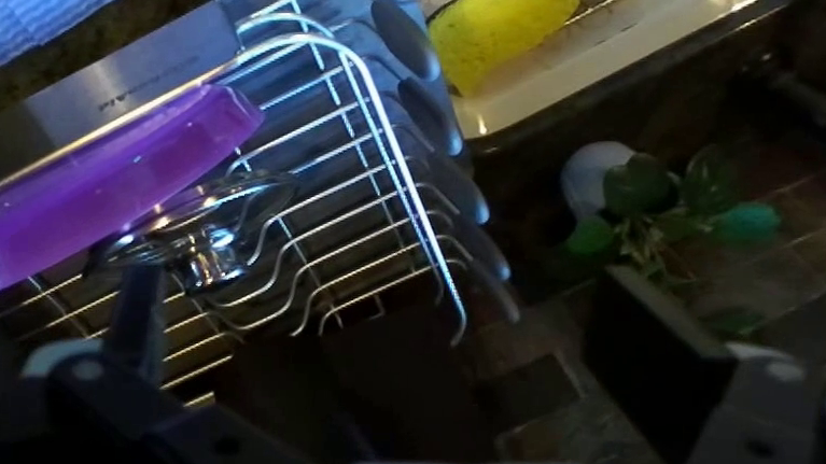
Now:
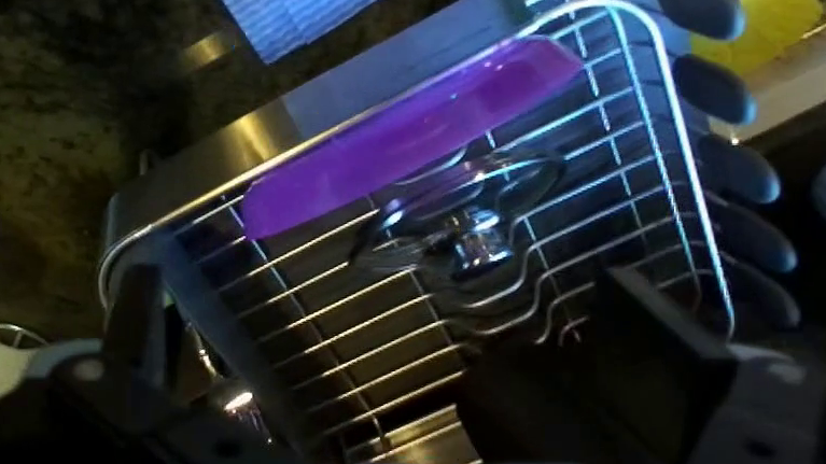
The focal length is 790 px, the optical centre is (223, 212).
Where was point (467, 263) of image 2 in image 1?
[200, 281]
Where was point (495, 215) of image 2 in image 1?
[231, 233]
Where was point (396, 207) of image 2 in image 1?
[127, 230]
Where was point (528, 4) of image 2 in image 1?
[239, 31]
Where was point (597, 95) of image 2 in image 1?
[338, 103]
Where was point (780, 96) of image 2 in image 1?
[539, 85]
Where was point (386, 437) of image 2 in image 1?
hidden
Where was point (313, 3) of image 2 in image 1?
[42, 4]
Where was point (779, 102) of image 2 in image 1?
[538, 91]
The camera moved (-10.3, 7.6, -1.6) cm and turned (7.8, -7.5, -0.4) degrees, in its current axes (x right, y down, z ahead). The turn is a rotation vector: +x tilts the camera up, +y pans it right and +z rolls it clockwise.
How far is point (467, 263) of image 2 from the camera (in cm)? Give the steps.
Match in image 1: (200, 281)
Lens distortion: small
Without the rotation = (200, 281) rotated by (-7.8, 7.5, 0.4) degrees = (304, 392)
Disparity in x = 304 − 467 = -163 px
Pixels from centre = 304 − 223 = 81 px
Depth = (focal length × move right − pixels from centre × move ahead) ÷ disparity = (790 × (-10.3) − 81 × (-1.6)) ÷ (-163) = (-8137 − (-129.6)) ÷ (-163) = -8007.4 ÷ (-163) = 49.1 cm
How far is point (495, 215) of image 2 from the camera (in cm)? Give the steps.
Match in image 1: (231, 233)
Lens distortion: small
Without the rotation = (231, 233) rotated by (-7.8, 7.5, 0.4) degrees = (336, 343)
Disparity in x = 336 − 495 = -159 px
Pixels from centre = 336 − 223 = 113 px
Depth = (focal length × move right − pixels from centre × move ahead) ÷ disparity = (790 × (-10.3) − 113 × (-1.6)) ÷ (-159) = (-8137 − (-180.8)) ÷ (-159) = -7956.2 ÷ (-159) = 50.0 cm
